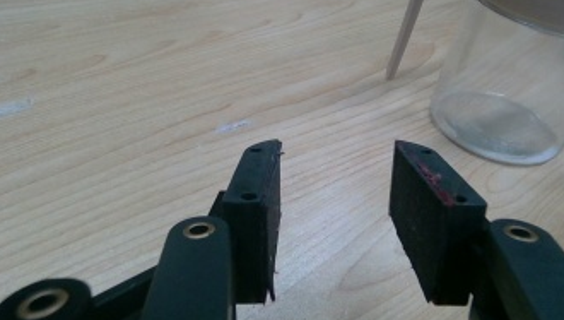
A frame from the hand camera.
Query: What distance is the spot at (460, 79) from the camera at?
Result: 19.2 cm
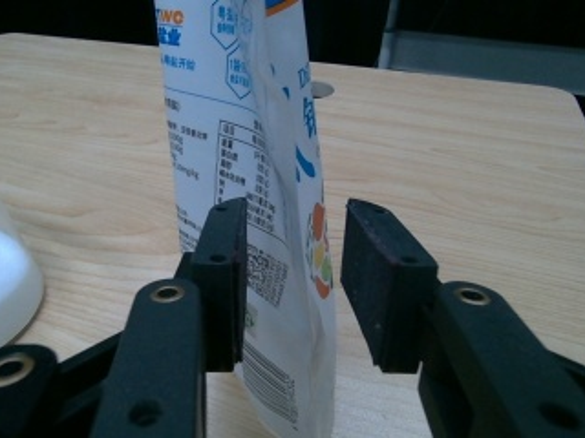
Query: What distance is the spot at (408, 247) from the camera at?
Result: 8.2 cm
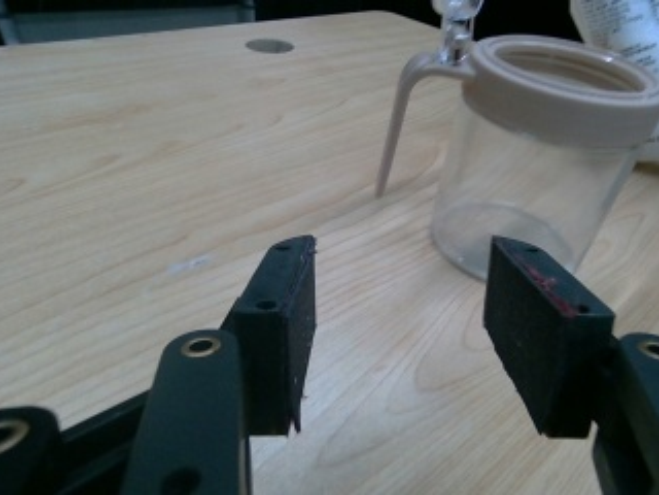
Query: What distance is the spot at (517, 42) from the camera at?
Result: 19.8 cm
